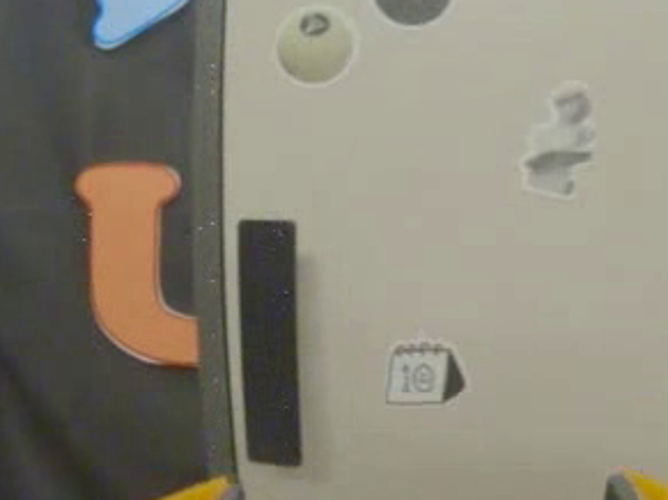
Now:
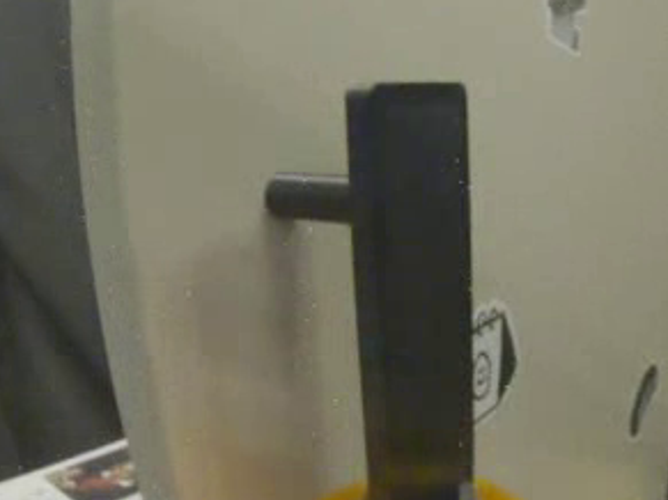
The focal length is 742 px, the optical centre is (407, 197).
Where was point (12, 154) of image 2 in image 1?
[2, 227]
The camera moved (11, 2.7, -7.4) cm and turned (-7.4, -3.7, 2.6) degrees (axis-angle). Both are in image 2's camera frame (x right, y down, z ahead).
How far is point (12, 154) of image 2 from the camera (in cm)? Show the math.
In image 1: (2, 227)
Lens distortion: too large to triangulate
Depth ≈ 106.8 cm
